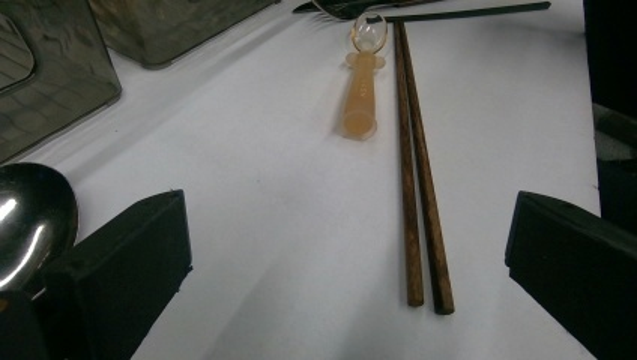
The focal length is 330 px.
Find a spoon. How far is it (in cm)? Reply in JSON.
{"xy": [30, 218], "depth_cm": 11.8}
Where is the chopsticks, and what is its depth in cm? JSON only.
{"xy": [425, 186], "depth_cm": 16.6}
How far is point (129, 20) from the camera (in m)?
0.180
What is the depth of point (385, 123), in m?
0.201
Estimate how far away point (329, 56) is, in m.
0.241
